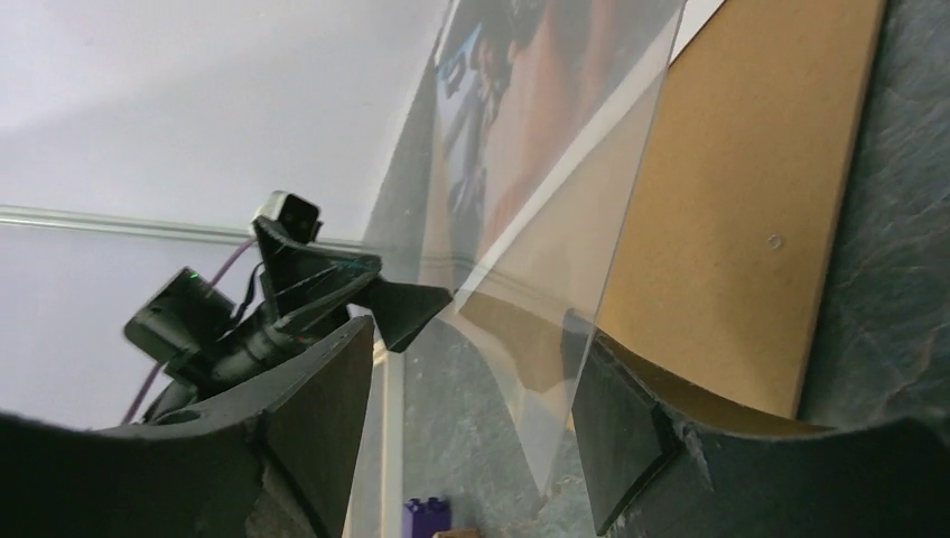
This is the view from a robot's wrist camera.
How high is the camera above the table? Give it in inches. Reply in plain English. It's 5.1in up.
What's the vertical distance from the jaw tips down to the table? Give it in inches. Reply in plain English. I'd estimate 3.1in.
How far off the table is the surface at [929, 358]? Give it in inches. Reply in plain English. Its height is 0.0in.
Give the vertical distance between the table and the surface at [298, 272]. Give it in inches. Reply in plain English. It's 5.0in up.
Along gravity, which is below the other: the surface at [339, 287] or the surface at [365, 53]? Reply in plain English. The surface at [365, 53] is lower.
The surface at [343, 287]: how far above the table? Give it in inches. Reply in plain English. Its height is 3.8in.
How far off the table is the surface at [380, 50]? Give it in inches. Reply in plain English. Its height is 2.0in.
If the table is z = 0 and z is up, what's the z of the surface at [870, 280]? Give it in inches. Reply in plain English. Its height is 0.0in.
